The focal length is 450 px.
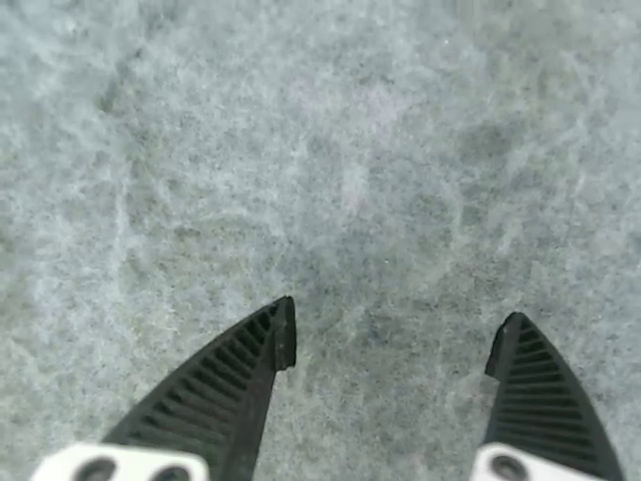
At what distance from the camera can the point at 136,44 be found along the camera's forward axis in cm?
13.7

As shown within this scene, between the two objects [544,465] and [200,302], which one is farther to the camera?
[200,302]

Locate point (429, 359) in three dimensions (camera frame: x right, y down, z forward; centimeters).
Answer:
(3.7, 4.0, 14.7)

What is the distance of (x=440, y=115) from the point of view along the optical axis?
14.5 cm

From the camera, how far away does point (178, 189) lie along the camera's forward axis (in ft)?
0.459

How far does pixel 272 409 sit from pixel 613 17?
16.9 cm

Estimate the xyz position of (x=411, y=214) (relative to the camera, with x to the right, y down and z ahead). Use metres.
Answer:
(0.030, -0.007, 0.145)

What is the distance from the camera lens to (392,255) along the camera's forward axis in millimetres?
145

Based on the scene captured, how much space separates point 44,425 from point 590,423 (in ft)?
0.481

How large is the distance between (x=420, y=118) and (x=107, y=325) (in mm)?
117

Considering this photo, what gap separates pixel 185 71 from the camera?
139 millimetres

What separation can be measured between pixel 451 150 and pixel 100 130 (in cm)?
10.9

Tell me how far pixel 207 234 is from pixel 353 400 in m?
0.070

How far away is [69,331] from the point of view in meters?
0.139

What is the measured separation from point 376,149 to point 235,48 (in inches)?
2.09

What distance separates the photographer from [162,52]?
13.8cm

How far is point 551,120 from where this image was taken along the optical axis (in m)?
0.148

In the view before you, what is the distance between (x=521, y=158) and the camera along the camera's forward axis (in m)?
0.148

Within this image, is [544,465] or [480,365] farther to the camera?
[480,365]

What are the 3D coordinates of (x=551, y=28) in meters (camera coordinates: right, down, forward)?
(0.076, -0.068, 0.148)

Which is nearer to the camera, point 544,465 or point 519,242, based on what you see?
point 544,465
